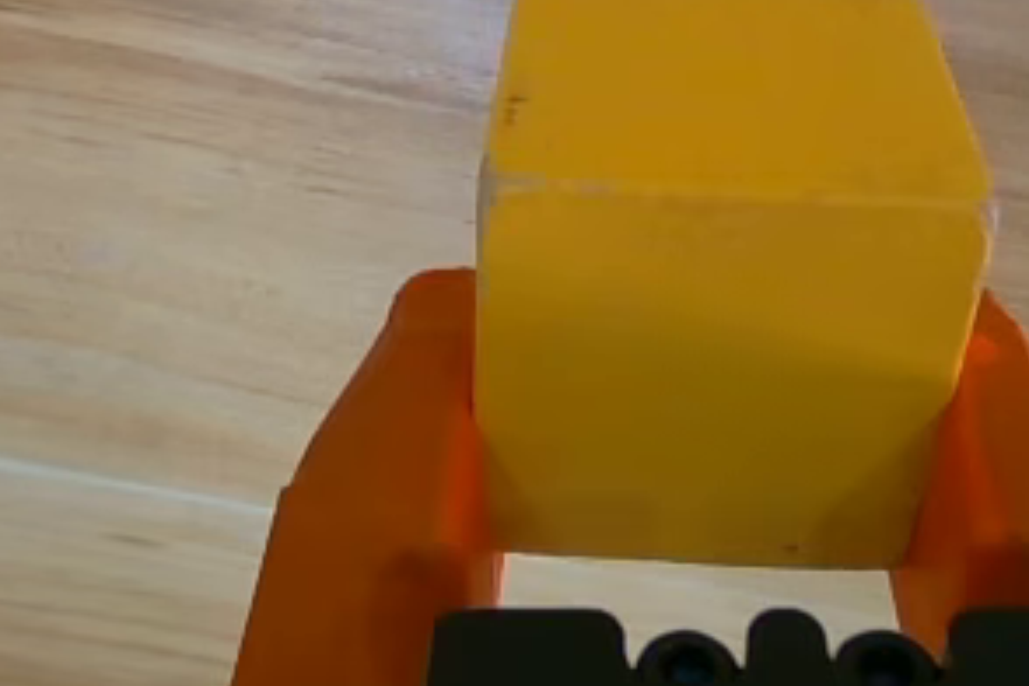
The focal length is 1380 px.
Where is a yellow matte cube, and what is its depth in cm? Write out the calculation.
Pixel: (736, 180)
Opposite edges: (482, 252), (981, 286)
Span in the image = √((981 − 482)² + (286 − 252)²) = 500 px
Real span ≈ 4.1 cm
Distance from the camera = focal length × real span / span in the image = 1380 × 4.1 / 500 = 11.3 cm
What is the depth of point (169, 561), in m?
0.29
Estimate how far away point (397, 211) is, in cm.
24.8
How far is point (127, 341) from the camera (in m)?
0.26
